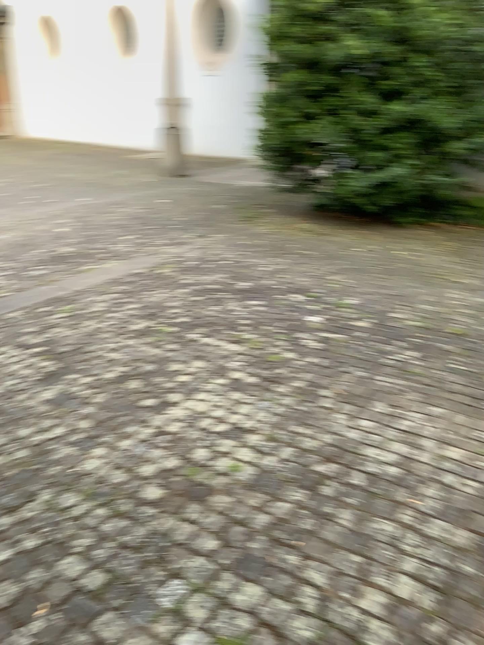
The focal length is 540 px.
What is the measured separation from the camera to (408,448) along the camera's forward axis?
7.97 ft

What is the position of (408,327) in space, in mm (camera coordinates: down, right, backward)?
(49, 1164, -3781)

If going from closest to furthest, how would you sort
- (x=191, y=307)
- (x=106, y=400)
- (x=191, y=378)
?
(x=106, y=400) < (x=191, y=378) < (x=191, y=307)

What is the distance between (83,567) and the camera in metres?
1.82

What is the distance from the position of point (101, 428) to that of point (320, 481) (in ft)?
3.60

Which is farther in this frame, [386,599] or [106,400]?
[106,400]

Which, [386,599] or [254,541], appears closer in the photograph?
[386,599]

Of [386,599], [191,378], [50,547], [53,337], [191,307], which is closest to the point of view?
[386,599]

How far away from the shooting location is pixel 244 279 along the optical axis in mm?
4840

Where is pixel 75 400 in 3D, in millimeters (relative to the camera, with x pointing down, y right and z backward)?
(428, -895, -2871)

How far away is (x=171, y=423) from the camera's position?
105 inches

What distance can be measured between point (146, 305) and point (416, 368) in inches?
82.9

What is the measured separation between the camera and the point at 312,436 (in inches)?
99.6

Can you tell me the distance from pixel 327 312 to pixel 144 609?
9.07 ft

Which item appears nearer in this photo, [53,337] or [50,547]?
[50,547]

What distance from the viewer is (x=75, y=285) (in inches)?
185

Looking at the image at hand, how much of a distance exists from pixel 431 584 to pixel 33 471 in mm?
1633

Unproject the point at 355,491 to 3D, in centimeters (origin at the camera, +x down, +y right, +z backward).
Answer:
(69, 45, -216)

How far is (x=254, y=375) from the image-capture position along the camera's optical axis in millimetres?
3121

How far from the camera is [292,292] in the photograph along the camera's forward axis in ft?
14.8

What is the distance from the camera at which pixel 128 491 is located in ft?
7.16

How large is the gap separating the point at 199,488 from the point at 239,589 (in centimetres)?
53

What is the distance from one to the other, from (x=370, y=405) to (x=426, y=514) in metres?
0.81
